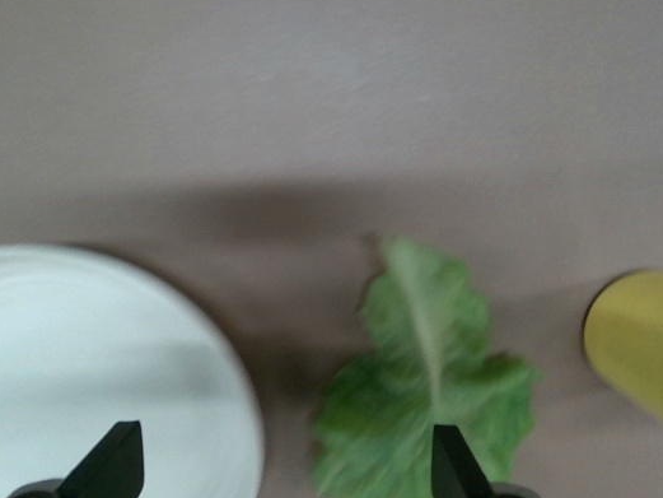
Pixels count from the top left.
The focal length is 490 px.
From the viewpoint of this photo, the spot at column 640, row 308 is 22.9 centimeters away.
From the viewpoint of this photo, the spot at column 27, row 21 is 21.4 centimeters away.
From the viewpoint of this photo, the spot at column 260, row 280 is 24.3 centimeters away.
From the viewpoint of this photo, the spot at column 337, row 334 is 25.2 centimeters away.
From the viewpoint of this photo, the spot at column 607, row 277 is 25.4 centimeters away.
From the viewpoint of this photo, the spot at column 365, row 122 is 23.1 centimeters away.
